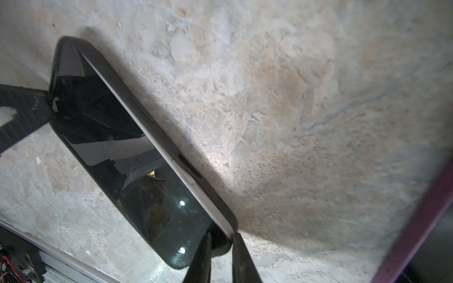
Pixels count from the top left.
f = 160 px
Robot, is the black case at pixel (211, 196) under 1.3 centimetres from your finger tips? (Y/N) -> N
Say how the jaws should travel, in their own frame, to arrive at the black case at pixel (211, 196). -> left by 0.3 centimetres / up by 2.3 centimetres / forward by 1.3 centimetres
